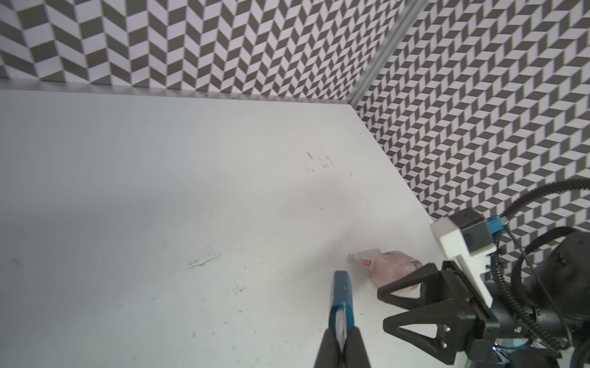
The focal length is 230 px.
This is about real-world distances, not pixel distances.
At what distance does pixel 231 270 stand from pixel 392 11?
2.305 ft

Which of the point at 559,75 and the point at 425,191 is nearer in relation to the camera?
the point at 559,75

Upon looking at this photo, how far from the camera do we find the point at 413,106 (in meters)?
0.686

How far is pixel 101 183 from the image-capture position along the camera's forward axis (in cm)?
33.6

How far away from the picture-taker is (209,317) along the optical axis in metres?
0.288

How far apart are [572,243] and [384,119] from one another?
0.647 m

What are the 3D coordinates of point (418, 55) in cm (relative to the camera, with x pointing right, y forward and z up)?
(35.9, 64.9, 34.5)

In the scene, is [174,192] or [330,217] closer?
[174,192]

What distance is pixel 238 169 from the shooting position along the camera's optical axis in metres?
0.435

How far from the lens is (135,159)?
14.61 inches

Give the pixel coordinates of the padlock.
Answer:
[341, 293]

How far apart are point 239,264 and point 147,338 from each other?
0.393ft

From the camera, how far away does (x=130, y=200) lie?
0.335 metres

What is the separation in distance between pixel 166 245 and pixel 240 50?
14.66 inches

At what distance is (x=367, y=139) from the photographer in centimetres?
70.7

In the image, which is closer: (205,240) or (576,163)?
(205,240)

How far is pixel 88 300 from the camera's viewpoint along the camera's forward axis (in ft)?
0.865

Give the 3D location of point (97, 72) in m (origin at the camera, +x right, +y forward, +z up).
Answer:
(-0.288, 0.428, 0.152)
